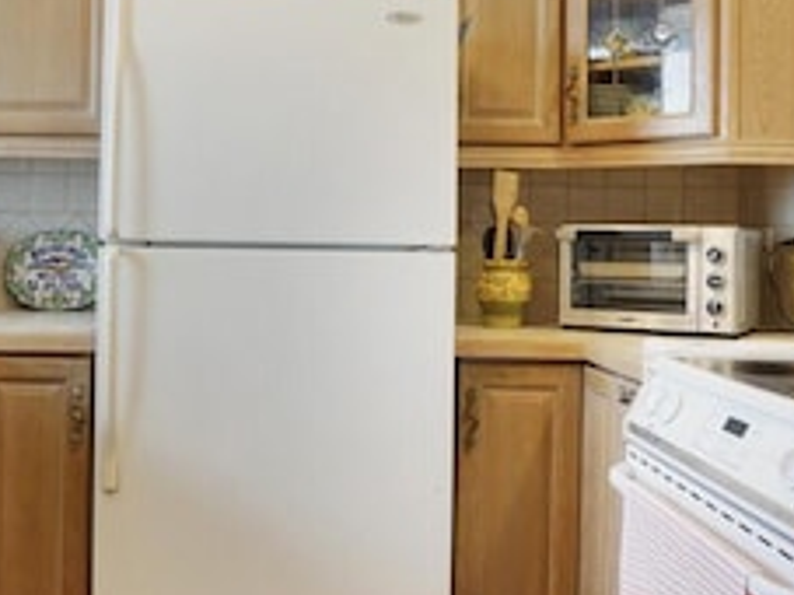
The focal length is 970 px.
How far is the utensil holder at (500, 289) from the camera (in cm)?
244.5
